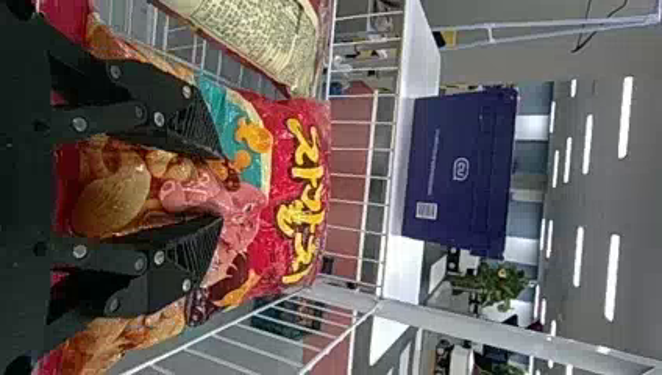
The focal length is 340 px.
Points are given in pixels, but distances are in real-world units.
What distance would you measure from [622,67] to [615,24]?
0.89 meters

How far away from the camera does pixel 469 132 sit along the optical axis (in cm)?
110.0

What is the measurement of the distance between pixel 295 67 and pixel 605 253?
21.276ft

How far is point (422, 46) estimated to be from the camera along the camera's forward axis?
4.119ft

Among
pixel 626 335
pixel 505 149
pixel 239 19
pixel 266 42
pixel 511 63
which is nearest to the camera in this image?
pixel 239 19

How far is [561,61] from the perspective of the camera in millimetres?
1932

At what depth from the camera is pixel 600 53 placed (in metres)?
1.81

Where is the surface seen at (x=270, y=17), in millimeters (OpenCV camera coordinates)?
(-46, -117, 236)

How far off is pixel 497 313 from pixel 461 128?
8.19 m

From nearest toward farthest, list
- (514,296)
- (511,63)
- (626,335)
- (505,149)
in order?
1. (505,149)
2. (511,63)
3. (626,335)
4. (514,296)

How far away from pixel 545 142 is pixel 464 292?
4.31 metres

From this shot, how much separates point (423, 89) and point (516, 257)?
355.74 inches

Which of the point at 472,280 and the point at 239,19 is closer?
the point at 239,19

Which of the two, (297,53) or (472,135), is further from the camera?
(472,135)

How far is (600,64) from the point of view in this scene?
1.90 metres

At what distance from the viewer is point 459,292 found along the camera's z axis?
8.12 m

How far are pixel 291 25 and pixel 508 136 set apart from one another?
3.145 ft

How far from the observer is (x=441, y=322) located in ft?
1.03

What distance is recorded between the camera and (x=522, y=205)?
8793mm

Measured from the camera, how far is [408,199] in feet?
3.89

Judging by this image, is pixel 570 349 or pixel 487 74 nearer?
pixel 570 349

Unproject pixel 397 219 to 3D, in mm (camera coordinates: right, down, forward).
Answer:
(206, 113, 1144)

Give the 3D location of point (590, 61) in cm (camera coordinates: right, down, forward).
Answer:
(143.0, -69.7, 188.4)
